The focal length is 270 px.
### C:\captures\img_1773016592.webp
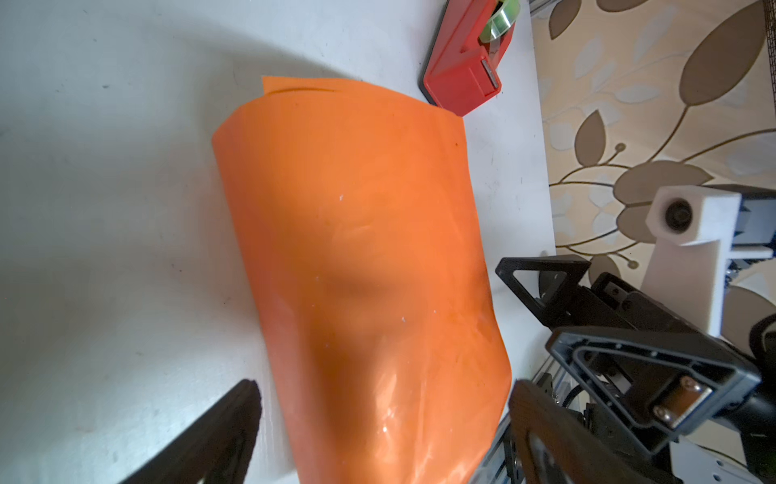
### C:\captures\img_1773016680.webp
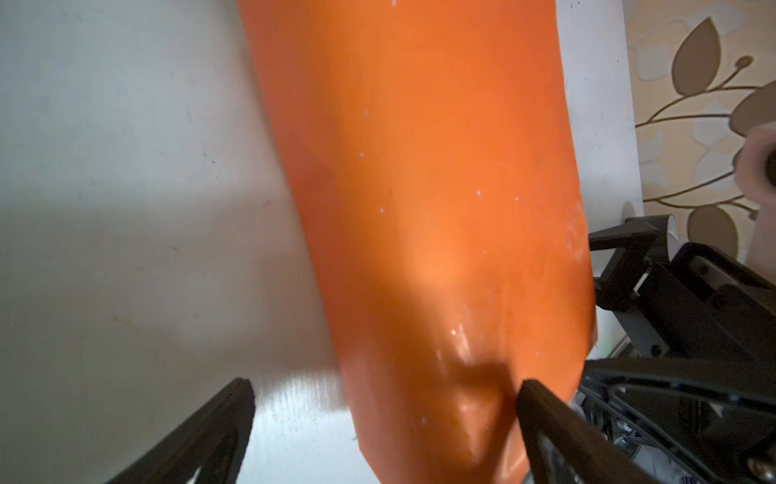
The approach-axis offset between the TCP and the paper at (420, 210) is one centimetre.
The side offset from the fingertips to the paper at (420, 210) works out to one centimetre to the right.
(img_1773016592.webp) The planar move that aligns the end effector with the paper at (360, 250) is one centimetre to the left and three centimetres up.
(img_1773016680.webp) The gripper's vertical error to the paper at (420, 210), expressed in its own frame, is six centimetres up.
